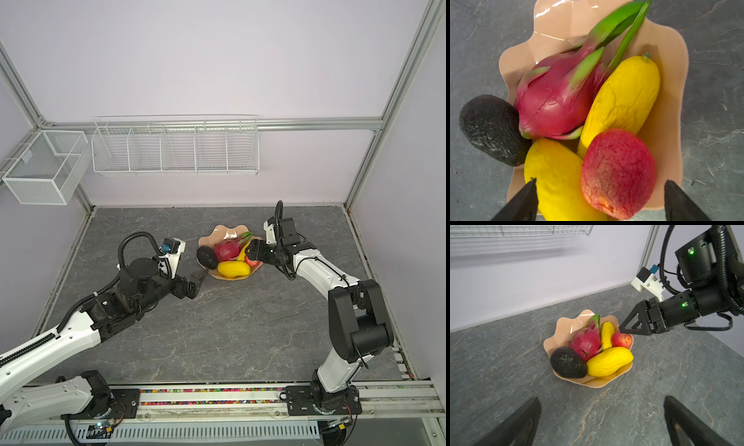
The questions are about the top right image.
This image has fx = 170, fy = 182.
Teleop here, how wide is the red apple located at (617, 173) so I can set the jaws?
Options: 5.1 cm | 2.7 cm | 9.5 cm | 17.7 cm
5.1 cm
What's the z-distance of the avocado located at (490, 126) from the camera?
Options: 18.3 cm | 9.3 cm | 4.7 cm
18.3 cm
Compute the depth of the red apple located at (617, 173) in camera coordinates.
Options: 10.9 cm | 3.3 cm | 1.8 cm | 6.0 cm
10.9 cm
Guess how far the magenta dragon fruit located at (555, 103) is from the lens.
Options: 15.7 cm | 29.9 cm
15.7 cm
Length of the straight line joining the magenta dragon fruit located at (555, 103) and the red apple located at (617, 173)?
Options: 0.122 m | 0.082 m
0.082 m
